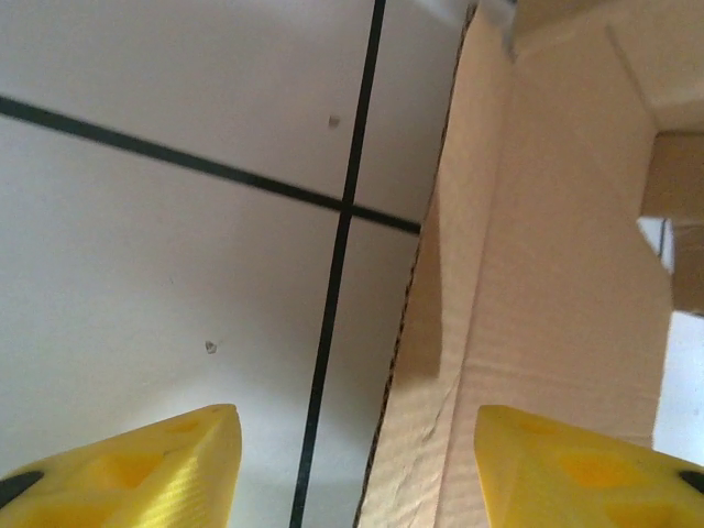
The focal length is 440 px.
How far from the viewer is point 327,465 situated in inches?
5.02

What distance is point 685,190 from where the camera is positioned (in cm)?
21.5

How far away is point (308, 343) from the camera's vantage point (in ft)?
0.407

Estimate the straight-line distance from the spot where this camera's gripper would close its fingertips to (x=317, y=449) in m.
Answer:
0.039

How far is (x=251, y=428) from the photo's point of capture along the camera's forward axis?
115 millimetres

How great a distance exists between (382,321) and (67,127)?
0.096 m

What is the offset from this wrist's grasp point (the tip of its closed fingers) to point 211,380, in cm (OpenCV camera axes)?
(-3.6, -0.5, 1.6)

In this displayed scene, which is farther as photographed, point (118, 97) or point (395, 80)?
point (395, 80)

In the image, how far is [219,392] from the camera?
0.363ft

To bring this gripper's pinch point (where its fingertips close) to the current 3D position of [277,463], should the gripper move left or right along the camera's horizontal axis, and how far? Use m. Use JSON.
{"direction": "left", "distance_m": 0.021}

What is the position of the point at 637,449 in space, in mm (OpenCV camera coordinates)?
(47, 30, 70)

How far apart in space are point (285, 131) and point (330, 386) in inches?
2.91

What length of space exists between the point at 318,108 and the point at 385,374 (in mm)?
83

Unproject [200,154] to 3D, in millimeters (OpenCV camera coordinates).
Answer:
(-37, -28, 108)

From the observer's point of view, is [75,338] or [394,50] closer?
[75,338]

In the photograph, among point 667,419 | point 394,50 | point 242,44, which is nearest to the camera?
point 242,44

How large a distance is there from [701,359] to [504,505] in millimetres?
265

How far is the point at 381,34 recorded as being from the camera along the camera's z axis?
0.136 metres

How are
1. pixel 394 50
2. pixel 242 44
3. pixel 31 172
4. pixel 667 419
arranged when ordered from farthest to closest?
pixel 667 419, pixel 394 50, pixel 242 44, pixel 31 172

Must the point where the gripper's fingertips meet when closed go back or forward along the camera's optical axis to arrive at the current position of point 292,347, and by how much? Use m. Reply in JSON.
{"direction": "forward", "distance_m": 0.028}

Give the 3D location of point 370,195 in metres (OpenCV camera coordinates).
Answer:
(0.006, -0.022, 0.135)

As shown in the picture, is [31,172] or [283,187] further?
[283,187]

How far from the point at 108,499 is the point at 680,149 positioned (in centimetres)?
27.1

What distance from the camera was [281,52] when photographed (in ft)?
0.390

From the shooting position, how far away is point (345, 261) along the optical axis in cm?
13.0

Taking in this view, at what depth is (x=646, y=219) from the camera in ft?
0.739

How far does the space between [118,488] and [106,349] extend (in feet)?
0.147
